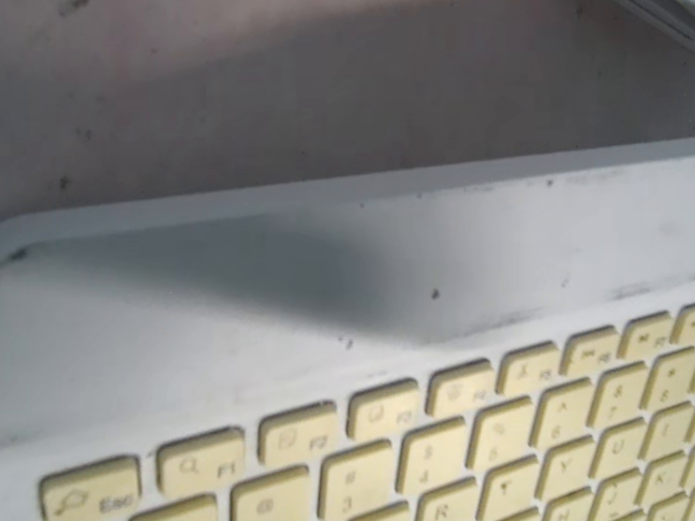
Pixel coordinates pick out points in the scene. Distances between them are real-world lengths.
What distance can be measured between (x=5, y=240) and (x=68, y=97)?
0.059ft

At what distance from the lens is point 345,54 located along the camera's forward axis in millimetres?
105

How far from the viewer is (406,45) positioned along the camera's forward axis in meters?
0.12

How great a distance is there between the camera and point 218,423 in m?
0.09

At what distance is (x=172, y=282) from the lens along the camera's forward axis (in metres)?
0.08

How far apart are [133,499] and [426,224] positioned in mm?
57

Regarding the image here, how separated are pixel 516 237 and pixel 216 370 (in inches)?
2.09

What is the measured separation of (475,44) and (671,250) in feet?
0.18

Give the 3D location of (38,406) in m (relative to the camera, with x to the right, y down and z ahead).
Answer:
(-0.039, 0.017, 0.079)

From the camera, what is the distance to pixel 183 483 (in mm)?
95

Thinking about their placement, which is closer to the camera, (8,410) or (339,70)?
(8,410)

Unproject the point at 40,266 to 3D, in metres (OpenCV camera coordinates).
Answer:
(-0.036, 0.001, 0.072)

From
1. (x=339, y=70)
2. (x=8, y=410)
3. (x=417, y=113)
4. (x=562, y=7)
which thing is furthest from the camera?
(x=562, y=7)

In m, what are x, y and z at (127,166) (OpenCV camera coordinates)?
(-0.030, -0.012, 0.084)

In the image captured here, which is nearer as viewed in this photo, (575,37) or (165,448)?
(165,448)

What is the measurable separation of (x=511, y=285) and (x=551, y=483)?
2.30 inches

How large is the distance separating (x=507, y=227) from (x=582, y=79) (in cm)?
8.6

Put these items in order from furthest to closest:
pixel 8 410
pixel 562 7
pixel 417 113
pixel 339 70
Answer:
pixel 562 7 > pixel 417 113 > pixel 339 70 > pixel 8 410

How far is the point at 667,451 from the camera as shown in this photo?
0.548ft

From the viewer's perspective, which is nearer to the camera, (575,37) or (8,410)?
(8,410)

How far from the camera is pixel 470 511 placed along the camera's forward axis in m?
0.14

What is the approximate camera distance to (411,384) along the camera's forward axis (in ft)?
0.36

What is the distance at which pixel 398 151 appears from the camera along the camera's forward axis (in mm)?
125
